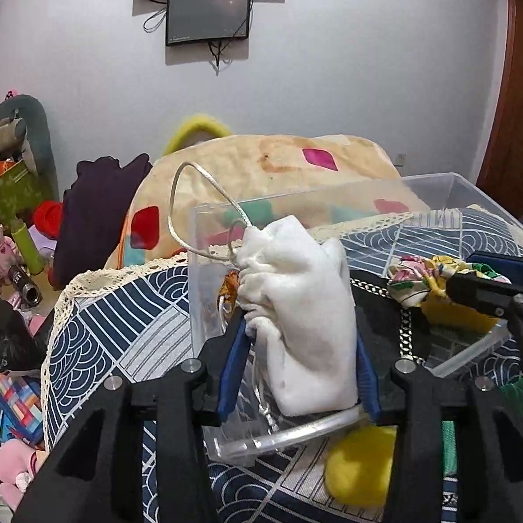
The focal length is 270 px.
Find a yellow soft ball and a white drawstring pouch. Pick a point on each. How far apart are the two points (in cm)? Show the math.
Yellow soft ball: at (362, 469), depth ≈ 9.3 cm
White drawstring pouch: at (300, 314), depth ≈ 9.3 cm
Offset across the image ≈ 8.6 cm
Depth offset = 9.3 - 9.3 = 0.0 cm
Distance = √(offset across the image² + depth offset²) = √(8.6² + 0.0²) = 8.6 cm
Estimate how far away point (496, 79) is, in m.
1.46
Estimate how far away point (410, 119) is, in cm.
156.2
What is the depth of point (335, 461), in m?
0.10
